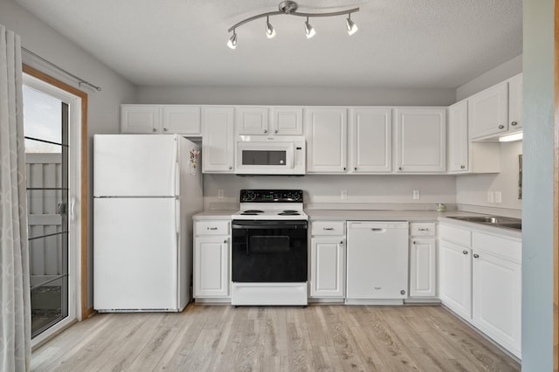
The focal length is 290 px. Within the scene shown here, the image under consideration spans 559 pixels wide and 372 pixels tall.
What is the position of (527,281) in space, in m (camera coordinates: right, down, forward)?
(0.87, 0.33, 1.01)

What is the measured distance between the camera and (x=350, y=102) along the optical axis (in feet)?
11.7

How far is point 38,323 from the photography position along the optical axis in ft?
7.35

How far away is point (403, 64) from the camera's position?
2.86m

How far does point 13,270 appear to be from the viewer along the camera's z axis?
1.67 m

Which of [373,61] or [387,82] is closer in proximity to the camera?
[373,61]

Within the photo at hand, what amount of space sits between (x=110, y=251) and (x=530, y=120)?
10.1 ft

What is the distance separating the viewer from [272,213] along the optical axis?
319 centimetres

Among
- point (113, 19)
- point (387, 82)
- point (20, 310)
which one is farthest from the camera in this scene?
point (387, 82)

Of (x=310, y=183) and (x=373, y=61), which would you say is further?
(x=310, y=183)

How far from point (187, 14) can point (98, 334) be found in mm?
2586

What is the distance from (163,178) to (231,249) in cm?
95

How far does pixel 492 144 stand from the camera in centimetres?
289

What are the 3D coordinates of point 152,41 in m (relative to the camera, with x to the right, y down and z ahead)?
(-1.07, -1.22, 2.43)

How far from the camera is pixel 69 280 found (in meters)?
2.53

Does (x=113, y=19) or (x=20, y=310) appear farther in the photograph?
(x=113, y=19)

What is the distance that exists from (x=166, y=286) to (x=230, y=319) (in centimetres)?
67

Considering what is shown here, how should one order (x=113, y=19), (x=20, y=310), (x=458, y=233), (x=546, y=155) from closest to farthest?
(x=546, y=155)
(x=20, y=310)
(x=113, y=19)
(x=458, y=233)

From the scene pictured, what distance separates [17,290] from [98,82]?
6.54ft

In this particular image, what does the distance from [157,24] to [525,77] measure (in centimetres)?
230

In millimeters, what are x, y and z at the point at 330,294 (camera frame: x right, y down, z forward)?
(518, 1102, 2916)

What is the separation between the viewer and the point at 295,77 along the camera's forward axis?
3.21 meters

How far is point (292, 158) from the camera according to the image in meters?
3.15
